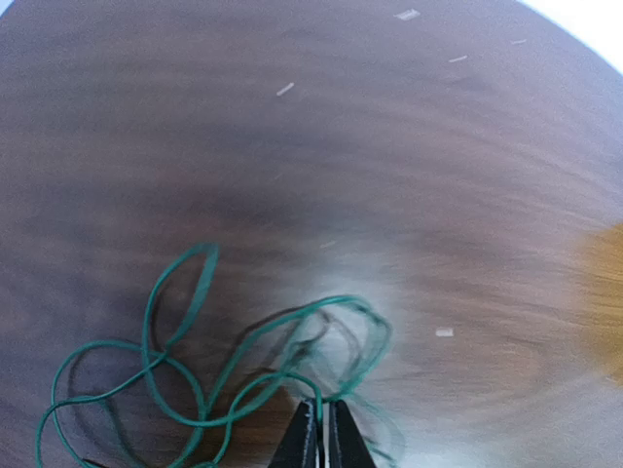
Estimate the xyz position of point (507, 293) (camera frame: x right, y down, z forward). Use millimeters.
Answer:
(109, 29, 168)

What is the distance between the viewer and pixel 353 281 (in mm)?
150

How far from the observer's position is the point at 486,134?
20.0cm

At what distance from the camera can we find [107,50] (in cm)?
15.8

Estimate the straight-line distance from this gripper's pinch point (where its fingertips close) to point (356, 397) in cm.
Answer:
4.8

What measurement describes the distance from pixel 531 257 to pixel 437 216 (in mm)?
76

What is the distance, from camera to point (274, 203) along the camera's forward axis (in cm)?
15.3

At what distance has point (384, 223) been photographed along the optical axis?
162 millimetres

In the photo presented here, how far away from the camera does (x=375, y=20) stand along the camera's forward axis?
211 millimetres

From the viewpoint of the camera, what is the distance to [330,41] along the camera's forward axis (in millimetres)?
193

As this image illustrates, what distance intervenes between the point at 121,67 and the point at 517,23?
0.40m

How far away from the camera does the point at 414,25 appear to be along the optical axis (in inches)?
8.69

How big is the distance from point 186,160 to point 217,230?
41 mm

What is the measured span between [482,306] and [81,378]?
203mm

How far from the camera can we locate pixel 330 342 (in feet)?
0.46

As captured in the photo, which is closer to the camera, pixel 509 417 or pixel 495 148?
pixel 509 417

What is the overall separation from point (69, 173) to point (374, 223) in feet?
0.53

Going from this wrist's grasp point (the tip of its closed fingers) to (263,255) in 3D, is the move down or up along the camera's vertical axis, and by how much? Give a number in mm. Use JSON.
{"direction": "up", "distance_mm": 47}

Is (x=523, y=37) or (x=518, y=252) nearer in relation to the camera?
(x=518, y=252)

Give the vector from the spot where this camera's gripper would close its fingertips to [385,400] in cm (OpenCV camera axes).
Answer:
(3.0, 1.9, 4.5)

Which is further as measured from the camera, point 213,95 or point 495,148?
point 495,148

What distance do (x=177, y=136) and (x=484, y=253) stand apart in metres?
0.18

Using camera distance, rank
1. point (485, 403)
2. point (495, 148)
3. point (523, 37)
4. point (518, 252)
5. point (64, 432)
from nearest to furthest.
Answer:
point (64, 432) < point (485, 403) < point (518, 252) < point (495, 148) < point (523, 37)

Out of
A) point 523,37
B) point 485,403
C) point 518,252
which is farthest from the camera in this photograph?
point 523,37

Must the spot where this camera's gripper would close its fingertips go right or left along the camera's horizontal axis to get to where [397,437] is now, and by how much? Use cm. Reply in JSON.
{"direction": "right", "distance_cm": 3.6}

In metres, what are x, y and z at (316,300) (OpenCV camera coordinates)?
(-0.001, 0.025, 0.144)

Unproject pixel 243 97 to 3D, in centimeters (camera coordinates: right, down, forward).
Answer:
(-4.2, -8.0, 16.6)
